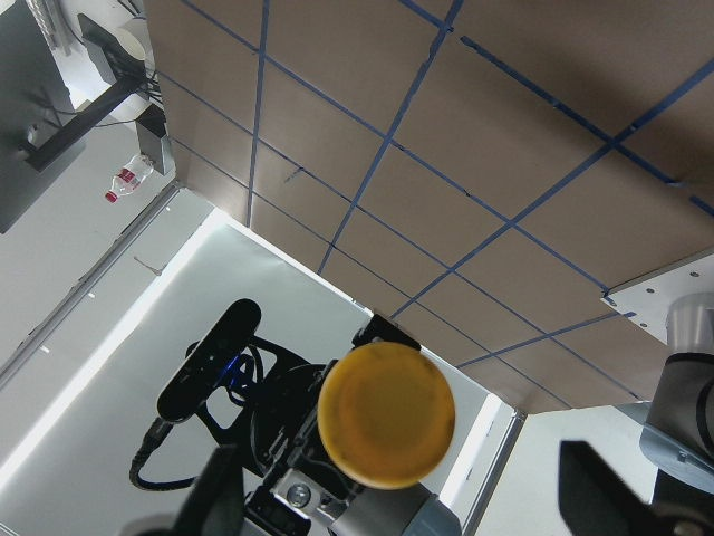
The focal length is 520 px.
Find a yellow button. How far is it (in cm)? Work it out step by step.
Position in the image: (385, 407)
Edges: (336, 366), (435, 465)
Size in pixels = √((435 - 336)² + (465 - 366)²) = 140 px
Real size ≈ 5.1 cm
Distance from the camera = focal length × real size / size in pixels = 520 × 5.1 / 140 = 18.9 cm
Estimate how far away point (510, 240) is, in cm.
86.9
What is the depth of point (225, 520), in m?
0.126
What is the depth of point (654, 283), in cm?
75.2
